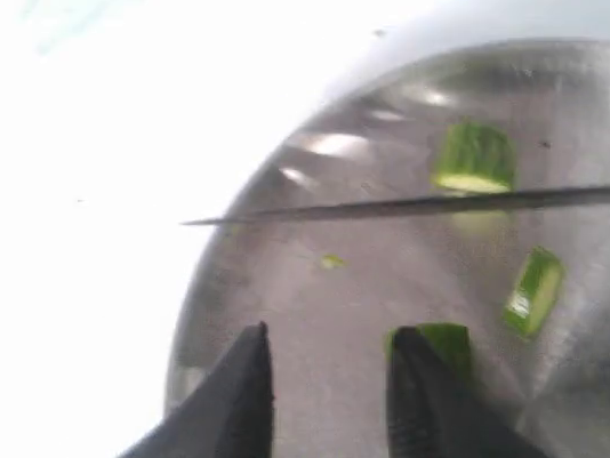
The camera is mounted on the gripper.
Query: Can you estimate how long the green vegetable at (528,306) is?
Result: At its longest, the green vegetable at (528,306) measures roughly 1.2 inches.
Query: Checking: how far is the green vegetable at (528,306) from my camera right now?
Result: The green vegetable at (528,306) is at a depth of 7.8 inches.
